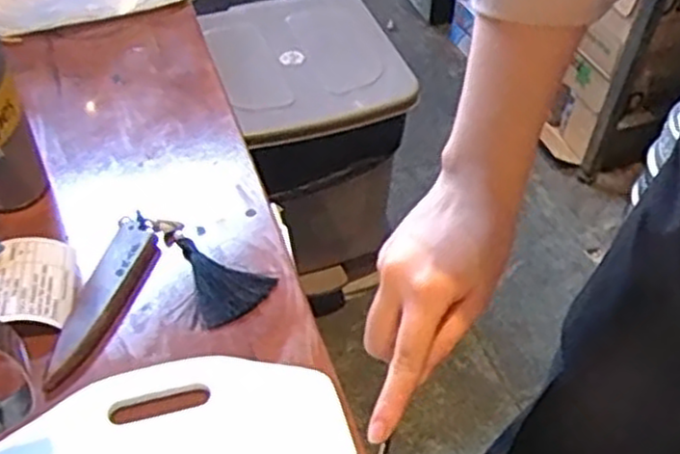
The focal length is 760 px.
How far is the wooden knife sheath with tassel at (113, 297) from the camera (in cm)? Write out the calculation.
Edge pixels: (45, 368), (277, 278)
True size ≈ 17.6 cm
Apparent size = sqrt((277 - 45)^2 + (368 - 278)^2) = 249 px
Distance = focal length * true size / apparent size = 760 * 17.6 / 249 = 53.7 cm
